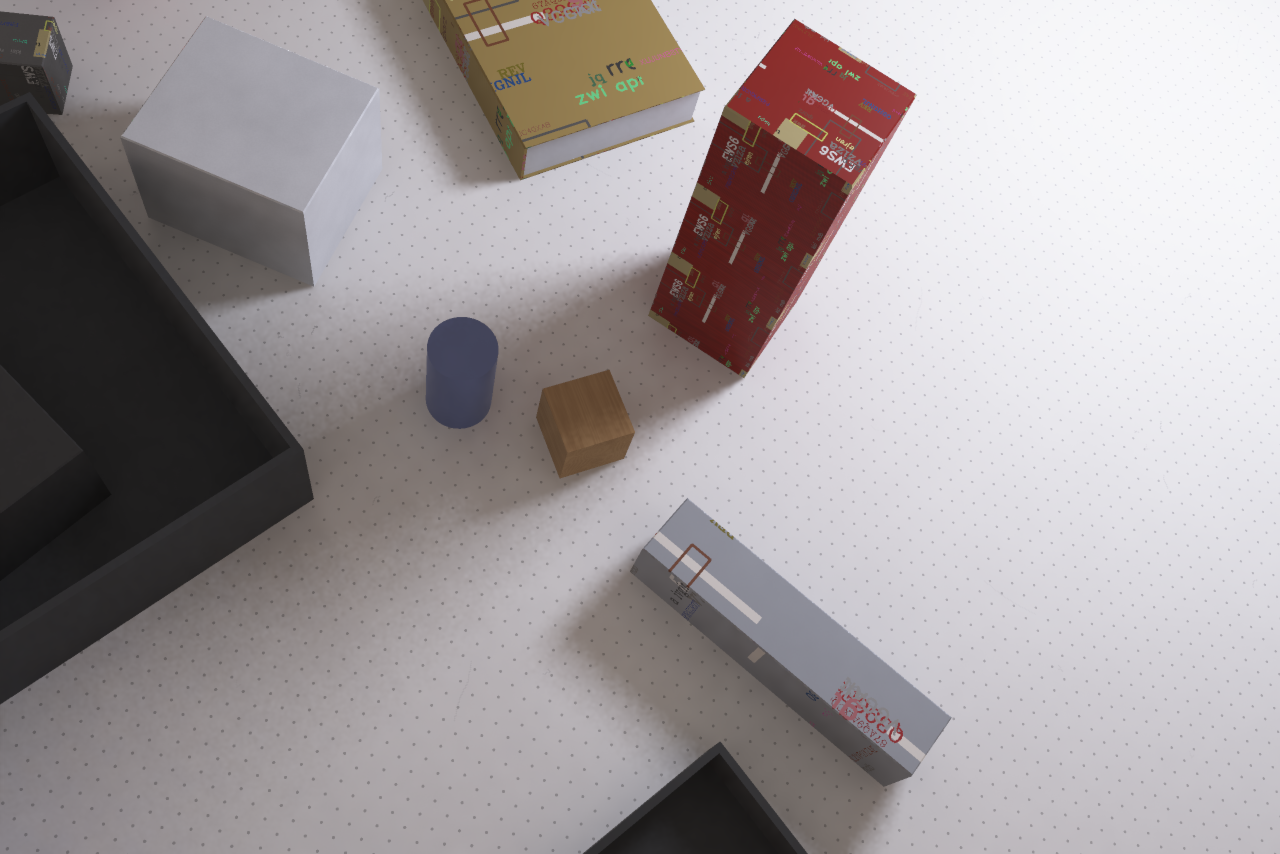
Which of pixel (186, 414) and pixel (648, 26) is at the greater distance from the camera? Answer in a sentence.
From the camera's viewpoint, the farther of pixel (186, 414) and pixel (648, 26) is pixel (648, 26).

What depth does the camera see the cube at (584, 423) at? Answer in a sentence.
As far as I can tell, the cube at (584, 423) is 70.4cm from the camera.

Give the depth of the box at (790, 645) relative to the camera. Answer in a sentence.
Seen from the camera, the box at (790, 645) lies at a depth of 67.0cm.

Work out how far pixel (544, 394) is from the camera's viewpoint. Answer in a sentence.
Relative to the camera, pixel (544, 394) sits at a depth of 70.7cm.

Check: pixel (241, 332) nearer than 37cm to camera?
No

How far off is pixel (921, 598) from whoever took this picture? Answer in a sentence.
The camera sees pixel (921, 598) at a depth of 74.1cm.

What's the camera's distance to pixel (1043, 704)? Answer in a sentence.
Pixel (1043, 704) has a depth from the camera of 72.7cm.

